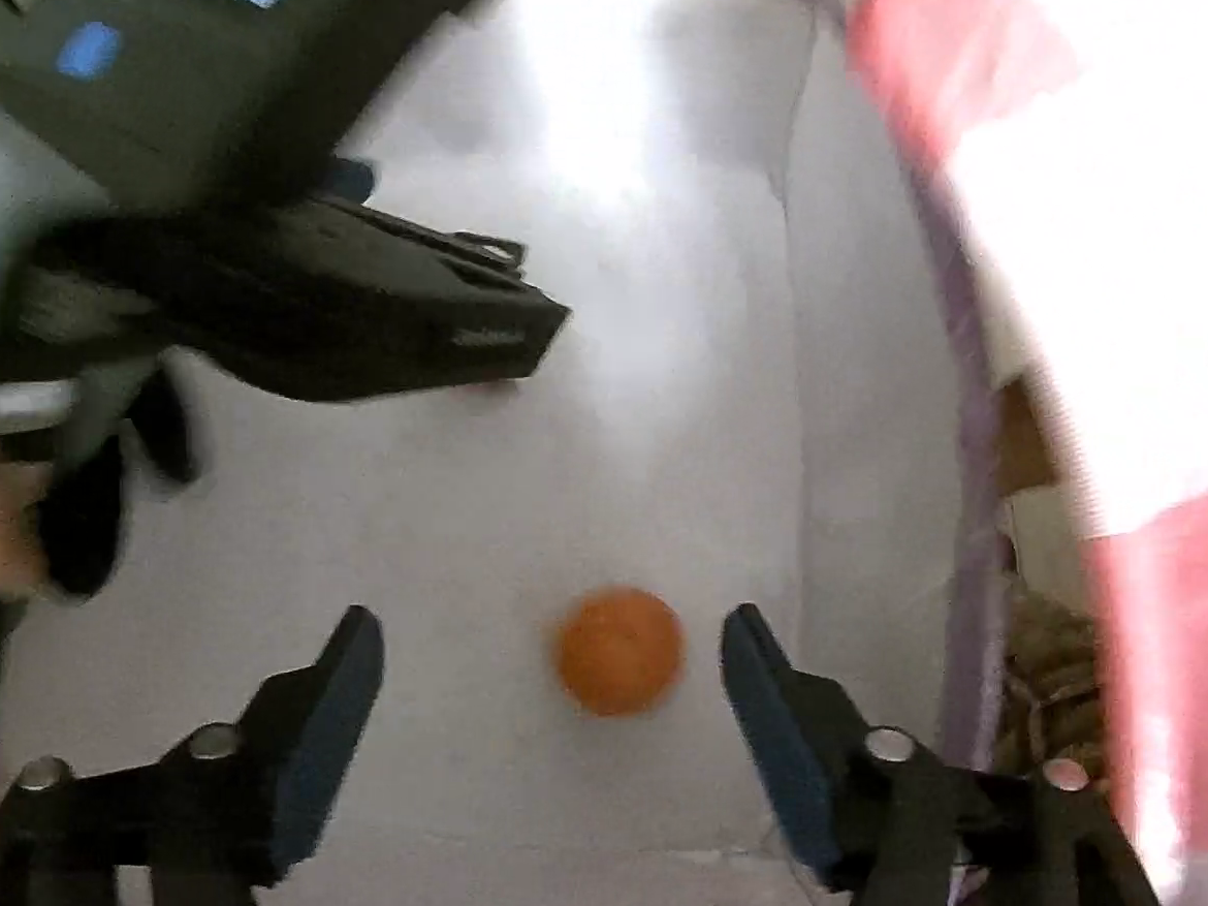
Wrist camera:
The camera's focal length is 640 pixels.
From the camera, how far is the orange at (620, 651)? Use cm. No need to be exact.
The range from the camera to the orange at (620, 651) is 22 cm.
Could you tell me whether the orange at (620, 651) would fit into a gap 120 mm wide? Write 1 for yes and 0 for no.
1
